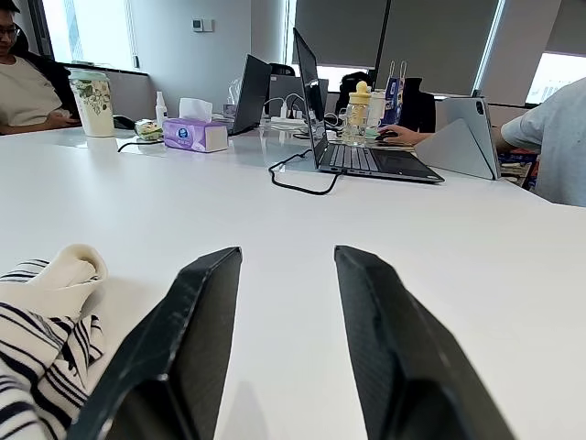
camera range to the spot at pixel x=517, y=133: 761mm
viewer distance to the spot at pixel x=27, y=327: 124mm
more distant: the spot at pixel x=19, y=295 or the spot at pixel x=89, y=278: the spot at pixel x=89, y=278
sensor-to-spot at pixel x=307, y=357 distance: 165mm
